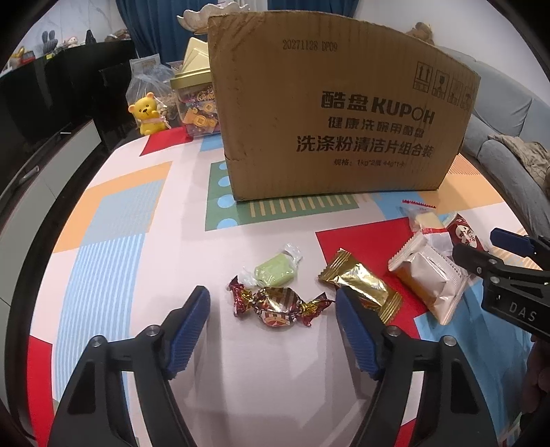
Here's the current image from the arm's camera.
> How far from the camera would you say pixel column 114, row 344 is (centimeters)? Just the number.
6.1
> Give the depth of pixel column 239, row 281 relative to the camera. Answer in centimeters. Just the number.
12.9
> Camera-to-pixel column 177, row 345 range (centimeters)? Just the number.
7.0
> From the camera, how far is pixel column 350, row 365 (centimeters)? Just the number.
9.7
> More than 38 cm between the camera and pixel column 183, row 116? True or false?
false
